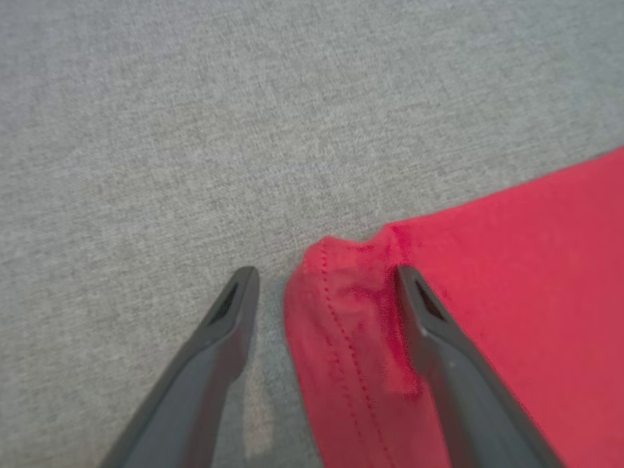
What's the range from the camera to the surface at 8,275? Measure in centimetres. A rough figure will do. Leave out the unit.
10
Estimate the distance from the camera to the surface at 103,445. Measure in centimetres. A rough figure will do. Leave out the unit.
9
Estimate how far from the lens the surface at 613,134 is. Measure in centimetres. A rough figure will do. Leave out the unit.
12
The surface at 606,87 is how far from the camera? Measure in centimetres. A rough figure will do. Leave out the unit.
13
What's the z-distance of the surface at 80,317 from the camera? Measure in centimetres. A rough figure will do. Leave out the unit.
10
